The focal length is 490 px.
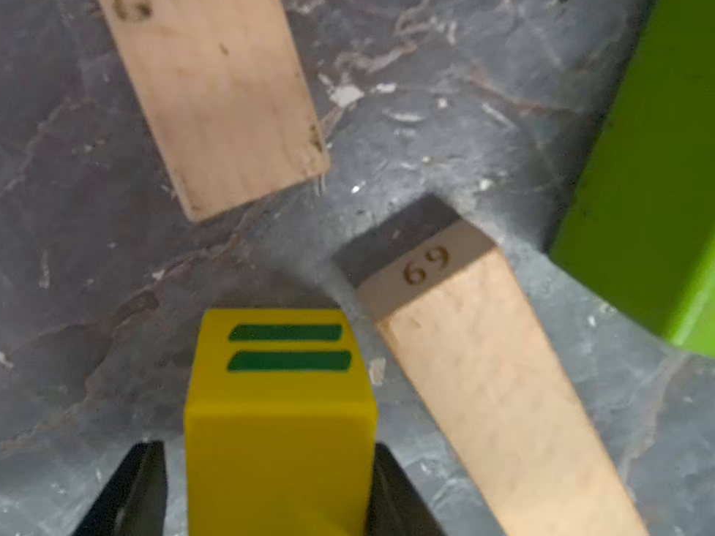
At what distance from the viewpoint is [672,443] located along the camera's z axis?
134 millimetres

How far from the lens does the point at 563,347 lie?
0.117 meters

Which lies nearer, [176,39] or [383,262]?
[176,39]

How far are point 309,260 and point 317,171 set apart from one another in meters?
0.025

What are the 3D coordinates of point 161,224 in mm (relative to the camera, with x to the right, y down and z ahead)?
(-37, -8, 86)

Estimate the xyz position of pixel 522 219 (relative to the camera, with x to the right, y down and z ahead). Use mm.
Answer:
(30, -10, 103)

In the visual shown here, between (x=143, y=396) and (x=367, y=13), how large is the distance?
82 millimetres

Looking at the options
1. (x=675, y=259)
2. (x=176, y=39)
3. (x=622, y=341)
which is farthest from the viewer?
(x=622, y=341)

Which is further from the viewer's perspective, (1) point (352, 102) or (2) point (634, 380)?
(2) point (634, 380)

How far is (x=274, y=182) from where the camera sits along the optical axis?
74mm

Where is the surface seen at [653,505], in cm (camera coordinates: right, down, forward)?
(6.6, 5.1, 14.1)

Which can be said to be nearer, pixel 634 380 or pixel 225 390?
pixel 225 390

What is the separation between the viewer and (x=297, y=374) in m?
0.080

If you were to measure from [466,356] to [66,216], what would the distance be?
7.6 cm

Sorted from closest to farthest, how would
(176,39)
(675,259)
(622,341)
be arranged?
(176,39)
(675,259)
(622,341)

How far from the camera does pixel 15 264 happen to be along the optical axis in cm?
8.2

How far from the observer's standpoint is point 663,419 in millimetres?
131

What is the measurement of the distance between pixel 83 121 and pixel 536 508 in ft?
0.363

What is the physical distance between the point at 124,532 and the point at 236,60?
6.6 centimetres

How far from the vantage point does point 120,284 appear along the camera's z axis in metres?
0.088

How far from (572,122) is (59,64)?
92 millimetres

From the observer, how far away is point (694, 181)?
0.082m

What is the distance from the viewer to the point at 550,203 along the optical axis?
0.338 ft
